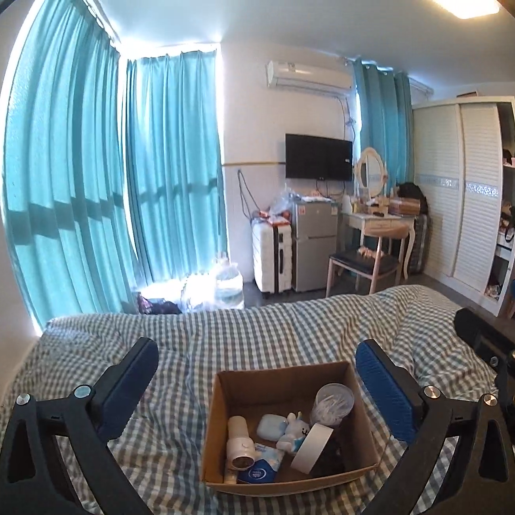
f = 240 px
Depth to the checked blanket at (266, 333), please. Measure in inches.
23.6
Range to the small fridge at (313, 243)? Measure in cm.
207.0
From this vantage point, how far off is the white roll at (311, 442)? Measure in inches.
10.5
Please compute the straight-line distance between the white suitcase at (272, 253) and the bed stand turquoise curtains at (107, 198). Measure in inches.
54.6
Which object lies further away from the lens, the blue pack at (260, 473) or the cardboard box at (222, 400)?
cardboard box
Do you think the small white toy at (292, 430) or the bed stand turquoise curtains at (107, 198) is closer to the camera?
small white toy
